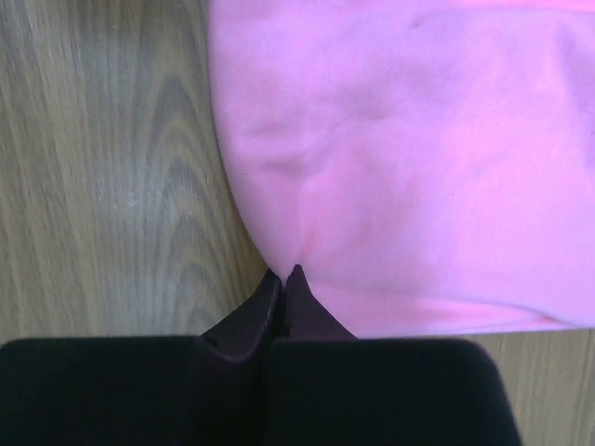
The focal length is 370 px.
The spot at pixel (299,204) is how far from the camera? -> Roughly 5.7 inches.
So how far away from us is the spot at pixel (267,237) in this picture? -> Somewhere near 5.7 inches.
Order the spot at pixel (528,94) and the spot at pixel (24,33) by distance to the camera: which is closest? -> The spot at pixel (24,33) is closer.
